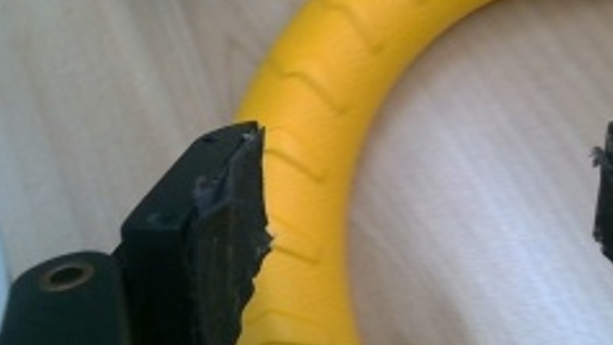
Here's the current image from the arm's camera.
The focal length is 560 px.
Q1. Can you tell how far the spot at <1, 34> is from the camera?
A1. About 24 centimetres from the camera.

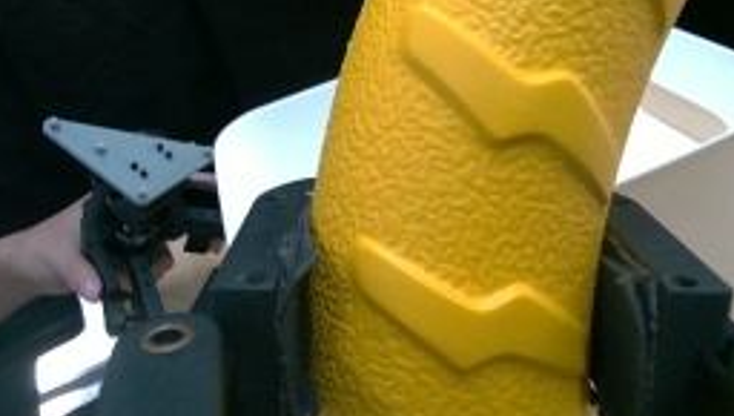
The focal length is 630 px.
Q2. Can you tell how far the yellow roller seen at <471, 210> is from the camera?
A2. About 7 centimetres from the camera.

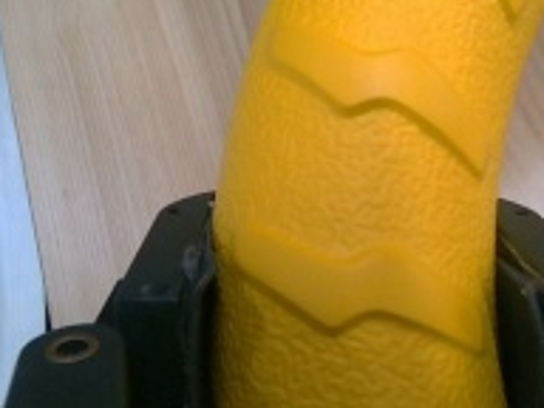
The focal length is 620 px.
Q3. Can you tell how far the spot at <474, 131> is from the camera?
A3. About 7 centimetres from the camera.

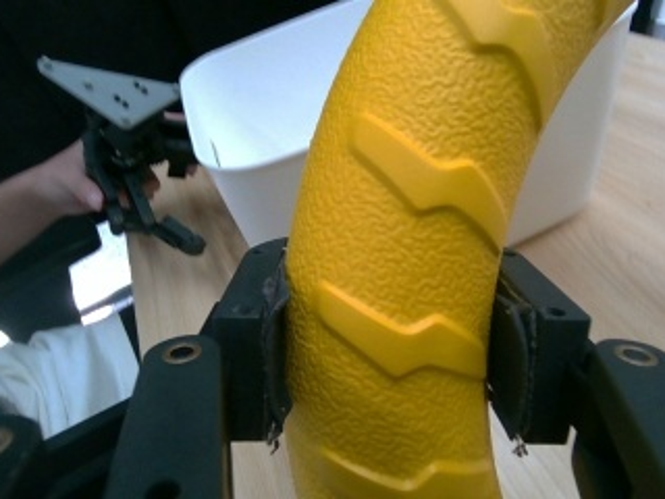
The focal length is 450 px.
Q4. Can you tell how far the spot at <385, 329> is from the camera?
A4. About 7 centimetres from the camera.

